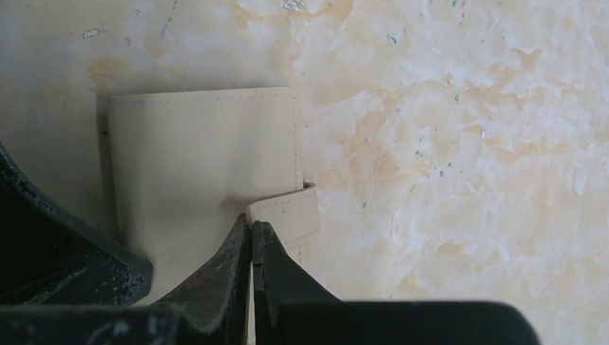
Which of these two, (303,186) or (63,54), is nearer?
(63,54)

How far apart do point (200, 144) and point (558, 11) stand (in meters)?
0.26

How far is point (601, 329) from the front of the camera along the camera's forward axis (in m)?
0.33

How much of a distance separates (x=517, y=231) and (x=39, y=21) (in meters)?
0.28

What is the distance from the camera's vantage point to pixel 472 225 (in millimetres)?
252

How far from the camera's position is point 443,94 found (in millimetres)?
233

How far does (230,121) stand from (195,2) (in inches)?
2.09

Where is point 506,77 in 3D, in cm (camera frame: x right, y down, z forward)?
(12.1, -5.7, 25.8)

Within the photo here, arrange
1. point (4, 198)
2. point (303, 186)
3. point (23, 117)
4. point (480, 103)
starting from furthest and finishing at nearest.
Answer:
1. point (480, 103)
2. point (303, 186)
3. point (23, 117)
4. point (4, 198)

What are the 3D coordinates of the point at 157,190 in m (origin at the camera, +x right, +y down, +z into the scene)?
(-0.053, 0.007, 0.143)

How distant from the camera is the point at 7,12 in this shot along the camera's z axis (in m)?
0.13

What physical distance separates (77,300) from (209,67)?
100mm

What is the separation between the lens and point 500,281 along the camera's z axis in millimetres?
268

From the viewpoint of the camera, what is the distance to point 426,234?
9.19 inches

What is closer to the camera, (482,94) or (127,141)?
(127,141)

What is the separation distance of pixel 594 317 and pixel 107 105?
14.26 inches

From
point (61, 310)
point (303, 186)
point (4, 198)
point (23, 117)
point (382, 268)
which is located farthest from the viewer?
point (382, 268)

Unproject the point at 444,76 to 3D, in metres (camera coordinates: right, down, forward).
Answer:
(0.076, -0.053, 0.232)

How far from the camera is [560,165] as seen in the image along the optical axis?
0.951ft

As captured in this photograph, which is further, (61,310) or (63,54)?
(63,54)

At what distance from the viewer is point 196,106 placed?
0.478 feet

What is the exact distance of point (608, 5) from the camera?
1.001 ft

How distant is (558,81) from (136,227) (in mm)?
277
